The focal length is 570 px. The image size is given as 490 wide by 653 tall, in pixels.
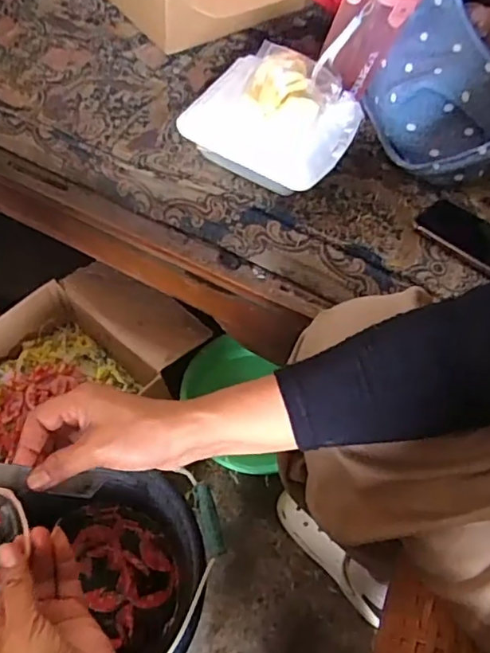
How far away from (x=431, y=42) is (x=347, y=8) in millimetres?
109

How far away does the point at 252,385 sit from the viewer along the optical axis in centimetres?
41.8

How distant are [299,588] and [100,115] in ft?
2.308

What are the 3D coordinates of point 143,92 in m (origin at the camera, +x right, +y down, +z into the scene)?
(-0.141, -0.313, 0.804)

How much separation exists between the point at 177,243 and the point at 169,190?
0.064m

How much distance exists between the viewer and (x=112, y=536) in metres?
0.741

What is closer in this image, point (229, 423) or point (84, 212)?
point (229, 423)

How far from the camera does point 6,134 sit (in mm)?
775

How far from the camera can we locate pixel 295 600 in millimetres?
789

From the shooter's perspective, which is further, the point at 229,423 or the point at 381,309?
the point at 381,309

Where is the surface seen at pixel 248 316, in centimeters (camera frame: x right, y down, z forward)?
(0.2, -0.8, 72.3)

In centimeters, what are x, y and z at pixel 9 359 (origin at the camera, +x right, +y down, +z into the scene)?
(-38.6, 5.9, 92.2)

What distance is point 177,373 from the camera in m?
0.842

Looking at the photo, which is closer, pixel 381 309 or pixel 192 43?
pixel 381 309

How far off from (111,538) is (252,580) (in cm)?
21.5

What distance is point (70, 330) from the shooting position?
0.943 m

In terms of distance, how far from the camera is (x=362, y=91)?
773 millimetres

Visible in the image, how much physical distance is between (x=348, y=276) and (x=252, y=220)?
13.2 cm

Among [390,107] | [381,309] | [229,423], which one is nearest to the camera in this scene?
[229,423]

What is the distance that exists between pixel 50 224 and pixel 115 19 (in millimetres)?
319

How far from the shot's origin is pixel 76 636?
0.357 meters

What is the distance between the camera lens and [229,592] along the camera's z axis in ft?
2.586

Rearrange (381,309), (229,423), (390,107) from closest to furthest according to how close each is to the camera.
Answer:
(229,423), (381,309), (390,107)
